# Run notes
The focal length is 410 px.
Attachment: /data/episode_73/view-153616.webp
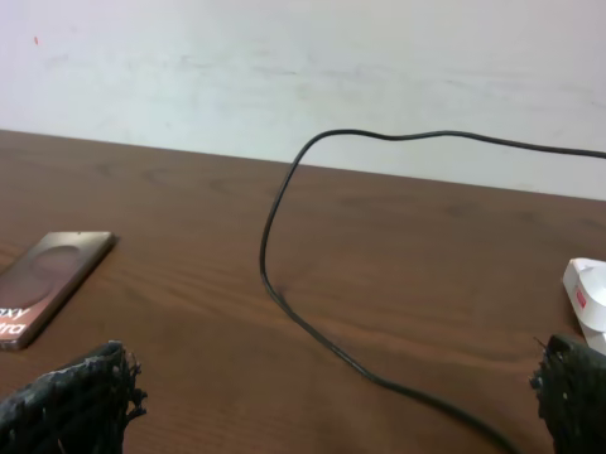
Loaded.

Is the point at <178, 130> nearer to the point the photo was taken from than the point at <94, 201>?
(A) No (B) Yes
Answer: A
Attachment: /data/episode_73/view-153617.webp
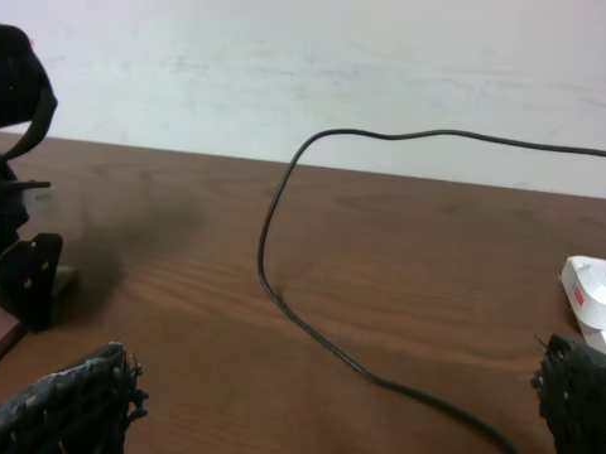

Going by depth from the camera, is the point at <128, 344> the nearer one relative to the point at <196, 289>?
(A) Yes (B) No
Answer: A
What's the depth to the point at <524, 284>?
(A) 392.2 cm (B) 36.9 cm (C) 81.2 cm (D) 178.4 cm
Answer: B
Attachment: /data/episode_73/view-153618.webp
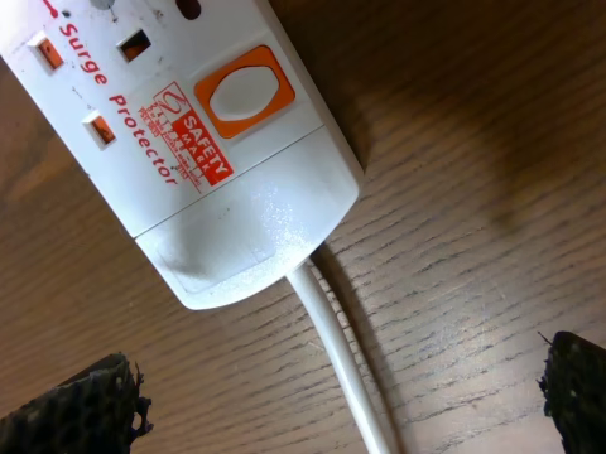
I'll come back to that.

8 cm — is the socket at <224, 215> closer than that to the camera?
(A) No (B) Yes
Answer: A
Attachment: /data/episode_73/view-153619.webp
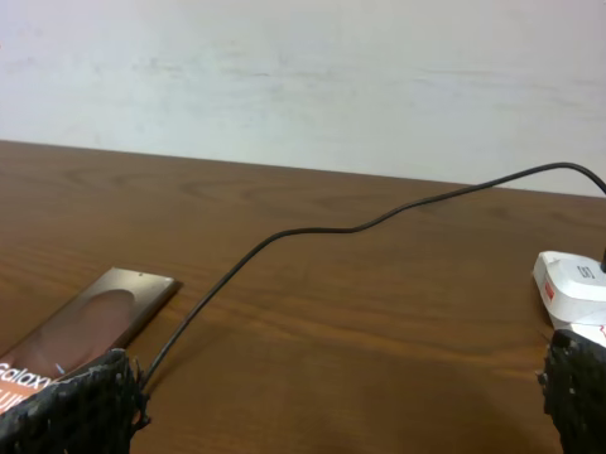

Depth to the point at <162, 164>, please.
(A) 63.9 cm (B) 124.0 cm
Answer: A
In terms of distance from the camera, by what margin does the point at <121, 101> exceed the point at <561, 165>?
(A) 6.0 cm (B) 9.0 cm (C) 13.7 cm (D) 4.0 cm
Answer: C
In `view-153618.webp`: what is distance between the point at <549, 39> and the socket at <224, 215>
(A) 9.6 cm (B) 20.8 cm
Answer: A
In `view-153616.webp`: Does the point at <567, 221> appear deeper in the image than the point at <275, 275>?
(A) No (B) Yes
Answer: B
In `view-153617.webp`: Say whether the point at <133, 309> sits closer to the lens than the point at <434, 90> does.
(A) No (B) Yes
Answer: B
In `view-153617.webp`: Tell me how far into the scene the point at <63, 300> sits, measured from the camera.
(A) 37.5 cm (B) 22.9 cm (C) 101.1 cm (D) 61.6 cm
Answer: A
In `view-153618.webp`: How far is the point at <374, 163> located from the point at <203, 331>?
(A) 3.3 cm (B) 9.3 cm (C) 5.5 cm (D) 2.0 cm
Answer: B
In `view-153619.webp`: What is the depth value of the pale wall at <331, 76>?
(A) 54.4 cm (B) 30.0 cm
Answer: A
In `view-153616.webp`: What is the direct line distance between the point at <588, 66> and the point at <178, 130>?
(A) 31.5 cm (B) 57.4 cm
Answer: B
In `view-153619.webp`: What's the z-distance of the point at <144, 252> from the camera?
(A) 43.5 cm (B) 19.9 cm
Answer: A
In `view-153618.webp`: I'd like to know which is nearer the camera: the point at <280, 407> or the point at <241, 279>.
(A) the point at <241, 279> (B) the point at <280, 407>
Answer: A
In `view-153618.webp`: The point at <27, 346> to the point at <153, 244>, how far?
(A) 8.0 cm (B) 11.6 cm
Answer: B
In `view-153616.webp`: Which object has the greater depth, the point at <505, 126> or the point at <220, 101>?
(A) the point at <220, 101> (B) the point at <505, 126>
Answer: A
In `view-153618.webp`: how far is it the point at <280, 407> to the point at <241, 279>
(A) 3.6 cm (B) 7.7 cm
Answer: B
